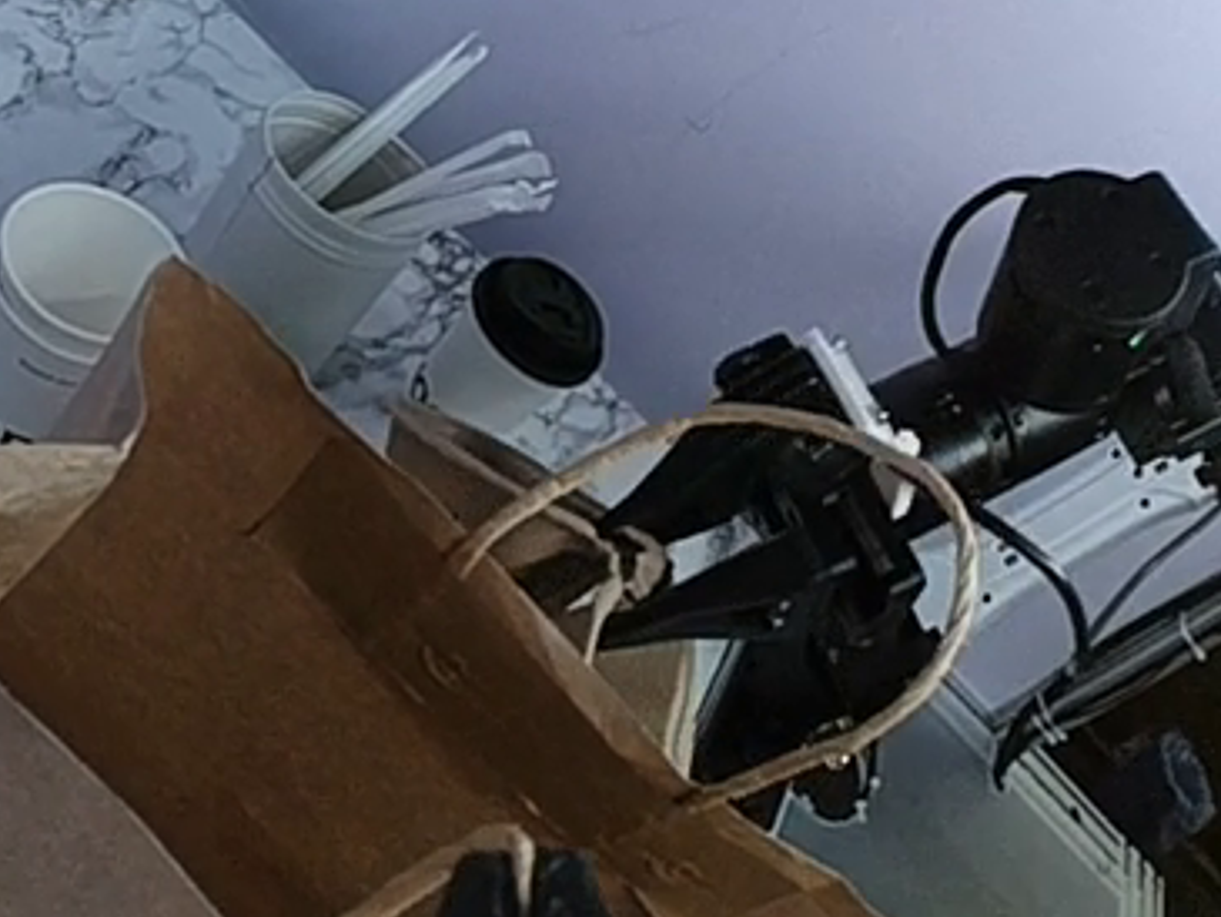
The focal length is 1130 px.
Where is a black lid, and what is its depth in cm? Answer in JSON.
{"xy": [540, 316], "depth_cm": 64.3}
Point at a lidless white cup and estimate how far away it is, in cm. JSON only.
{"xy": [78, 249], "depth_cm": 46.2}
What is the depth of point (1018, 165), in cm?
73.9
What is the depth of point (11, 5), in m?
0.72
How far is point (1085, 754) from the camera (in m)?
2.45
